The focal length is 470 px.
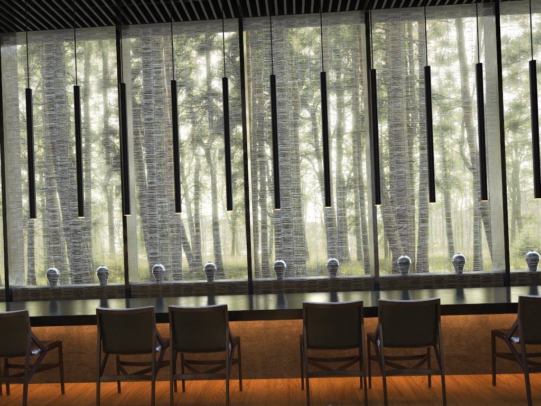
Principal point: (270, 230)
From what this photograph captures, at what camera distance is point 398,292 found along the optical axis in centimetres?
482

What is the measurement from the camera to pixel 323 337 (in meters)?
3.60

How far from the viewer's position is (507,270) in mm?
5414

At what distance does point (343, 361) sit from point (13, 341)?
2.68 metres

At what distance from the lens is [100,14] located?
5442 mm

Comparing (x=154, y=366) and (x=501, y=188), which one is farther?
(x=501, y=188)

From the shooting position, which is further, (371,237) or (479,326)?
(371,237)

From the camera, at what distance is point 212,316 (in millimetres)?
3603

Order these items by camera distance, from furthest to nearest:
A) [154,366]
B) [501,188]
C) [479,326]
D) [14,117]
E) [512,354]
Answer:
[14,117], [501,188], [479,326], [512,354], [154,366]

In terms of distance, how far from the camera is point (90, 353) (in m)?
4.45

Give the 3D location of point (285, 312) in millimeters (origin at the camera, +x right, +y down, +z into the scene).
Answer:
(129, 703, 4015)

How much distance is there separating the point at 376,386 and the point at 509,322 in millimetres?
1373

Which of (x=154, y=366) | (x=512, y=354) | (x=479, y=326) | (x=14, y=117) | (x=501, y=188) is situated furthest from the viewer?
(x=14, y=117)

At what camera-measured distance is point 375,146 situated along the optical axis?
14.2ft

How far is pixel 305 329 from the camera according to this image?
3.58 metres

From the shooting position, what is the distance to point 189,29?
18.7 ft

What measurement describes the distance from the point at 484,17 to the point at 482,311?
12.6 feet

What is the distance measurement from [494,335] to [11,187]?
5.66 meters

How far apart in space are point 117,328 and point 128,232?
88.3 inches

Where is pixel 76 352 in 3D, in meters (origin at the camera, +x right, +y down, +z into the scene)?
(-1.85, 1.16, 4.46)

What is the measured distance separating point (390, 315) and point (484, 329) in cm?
128

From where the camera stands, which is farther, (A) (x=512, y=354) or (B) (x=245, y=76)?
(B) (x=245, y=76)

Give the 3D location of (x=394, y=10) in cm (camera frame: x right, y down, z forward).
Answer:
(147, -260, 552)
